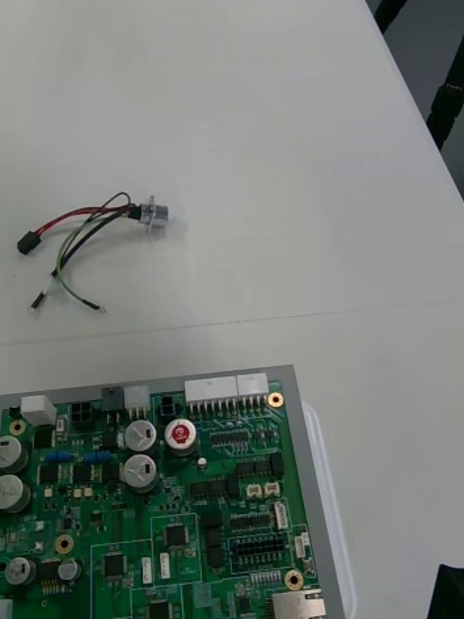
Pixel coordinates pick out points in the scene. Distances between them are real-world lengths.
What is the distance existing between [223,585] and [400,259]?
1.329 feet

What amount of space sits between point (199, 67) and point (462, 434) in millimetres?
600

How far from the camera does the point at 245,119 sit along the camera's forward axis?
0.687m

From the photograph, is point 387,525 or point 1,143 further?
point 1,143

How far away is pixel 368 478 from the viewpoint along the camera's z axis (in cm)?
42.9

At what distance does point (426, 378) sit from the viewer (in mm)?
482

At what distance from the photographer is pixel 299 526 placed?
0.892 feet

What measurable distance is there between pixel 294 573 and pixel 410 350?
293mm

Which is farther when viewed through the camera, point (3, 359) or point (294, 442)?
point (3, 359)

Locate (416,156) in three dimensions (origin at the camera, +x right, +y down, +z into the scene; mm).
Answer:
(226, -188, 650)

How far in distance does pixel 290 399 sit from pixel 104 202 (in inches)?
15.40

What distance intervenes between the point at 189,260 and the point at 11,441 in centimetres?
31.7

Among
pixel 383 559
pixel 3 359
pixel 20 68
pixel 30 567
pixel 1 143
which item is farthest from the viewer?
pixel 20 68

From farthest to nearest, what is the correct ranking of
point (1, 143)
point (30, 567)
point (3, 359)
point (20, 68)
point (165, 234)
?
point (20, 68) → point (1, 143) → point (165, 234) → point (3, 359) → point (30, 567)

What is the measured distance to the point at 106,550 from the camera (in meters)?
0.266

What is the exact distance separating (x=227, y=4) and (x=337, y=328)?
618mm

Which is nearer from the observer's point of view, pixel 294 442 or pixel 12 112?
pixel 294 442

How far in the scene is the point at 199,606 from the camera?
25.2 centimetres

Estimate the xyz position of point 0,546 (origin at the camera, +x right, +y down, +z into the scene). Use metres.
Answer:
(-0.124, 0.127, 0.265)

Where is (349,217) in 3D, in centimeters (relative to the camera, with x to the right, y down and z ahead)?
(13.2, -10.4, 59.4)

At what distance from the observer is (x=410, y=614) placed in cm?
37.3

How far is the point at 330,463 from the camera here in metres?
0.436

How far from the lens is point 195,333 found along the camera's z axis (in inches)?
20.04
